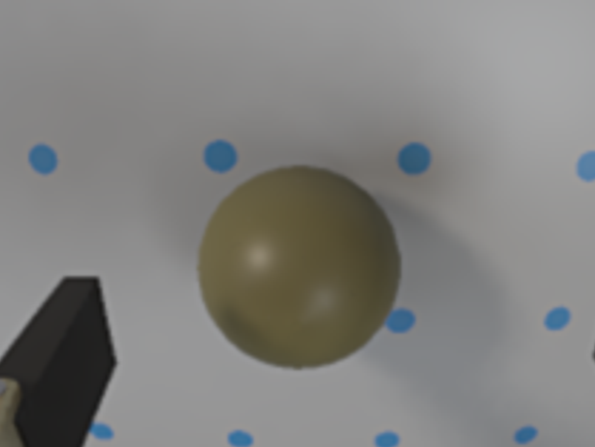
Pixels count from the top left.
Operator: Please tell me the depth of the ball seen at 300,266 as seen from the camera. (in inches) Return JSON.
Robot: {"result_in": 5.6}
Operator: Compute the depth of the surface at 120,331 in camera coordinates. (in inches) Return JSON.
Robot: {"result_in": 8.5}
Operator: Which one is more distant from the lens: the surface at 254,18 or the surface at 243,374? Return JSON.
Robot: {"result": "surface at 243,374"}
